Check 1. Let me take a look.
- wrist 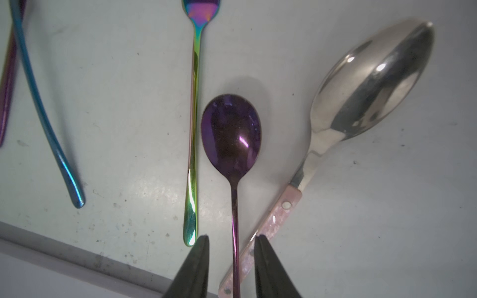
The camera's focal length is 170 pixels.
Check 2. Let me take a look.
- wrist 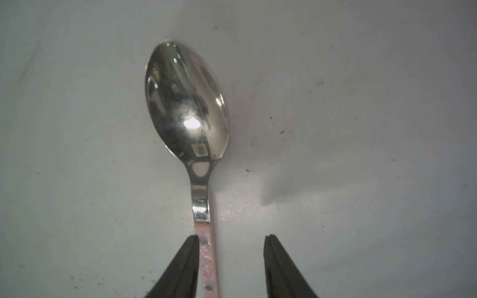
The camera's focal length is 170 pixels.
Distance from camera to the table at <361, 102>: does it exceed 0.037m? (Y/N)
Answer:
Y
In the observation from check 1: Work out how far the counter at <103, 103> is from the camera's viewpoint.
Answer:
0.123m
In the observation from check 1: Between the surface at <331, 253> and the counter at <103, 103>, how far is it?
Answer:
0.206m
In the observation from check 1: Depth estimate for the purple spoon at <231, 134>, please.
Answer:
0.104m
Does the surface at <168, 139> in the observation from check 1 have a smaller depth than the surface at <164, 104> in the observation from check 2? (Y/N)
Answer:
N
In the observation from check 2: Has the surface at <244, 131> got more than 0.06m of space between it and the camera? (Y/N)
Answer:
Y
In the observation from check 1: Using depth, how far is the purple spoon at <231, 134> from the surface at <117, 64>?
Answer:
0.093m
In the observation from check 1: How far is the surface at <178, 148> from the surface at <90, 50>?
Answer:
0.087m
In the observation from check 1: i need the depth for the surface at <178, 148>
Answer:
0.126m
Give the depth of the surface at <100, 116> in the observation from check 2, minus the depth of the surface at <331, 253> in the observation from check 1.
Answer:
-0.026m
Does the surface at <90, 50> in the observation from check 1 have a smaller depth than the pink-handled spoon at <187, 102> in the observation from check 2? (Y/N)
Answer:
N
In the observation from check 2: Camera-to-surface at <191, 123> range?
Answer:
0.083m
